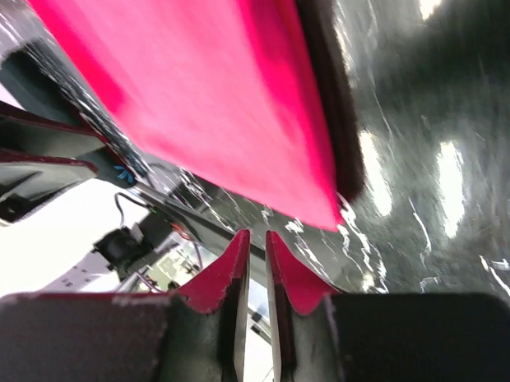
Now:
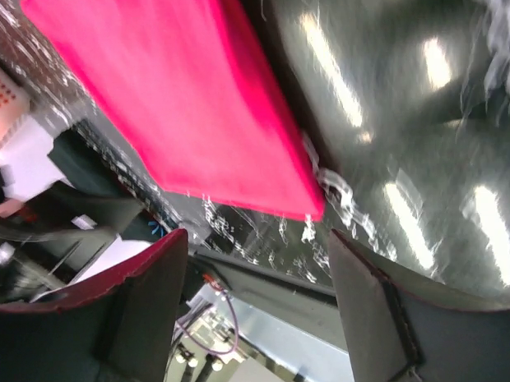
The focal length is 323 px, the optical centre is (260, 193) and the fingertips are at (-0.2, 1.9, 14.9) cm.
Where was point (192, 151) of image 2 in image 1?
[180, 121]
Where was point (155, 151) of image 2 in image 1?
[130, 106]
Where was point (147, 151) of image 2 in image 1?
[120, 103]
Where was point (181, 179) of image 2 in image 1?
[163, 145]
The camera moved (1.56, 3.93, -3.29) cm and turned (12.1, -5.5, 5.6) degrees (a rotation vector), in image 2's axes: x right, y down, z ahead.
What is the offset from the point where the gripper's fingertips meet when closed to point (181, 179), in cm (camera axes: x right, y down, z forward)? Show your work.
Same point in image 1: (163, 145)
Lens distortion: small
Corrected for the turn = (163, 145) rotated by (-12.1, 5.5, -5.6) degrees = (196, 222)
Shift in y = 222 - 179 = 43 px
Pixels from centre = 222 - 193 = 29 px
Depth = (focal length * move down - pixels from centre * move ahead) / shift = (323 * 3.93 - 29 * (-3.29)) / 43 = (1269.39 - (-95.41)) / 43 = 1364.8 / 43 = 31.7 cm
Right of the camera = (x - centre x) * depth / focal length = (181 - 260) * 31.7 / 323 = -7.8 cm
Down from the camera = (y - centre y) * depth / focal length = (179 - 193) * 31.7 / 323 = -1.4 cm
From the fingertips = (right, down, depth) - fingertips = (-7.8, -1.4, 31.7) - (-0.2, 1.9, 14.9) = (-7.6, -3.3, 16.8) cm
Between the fingers? no
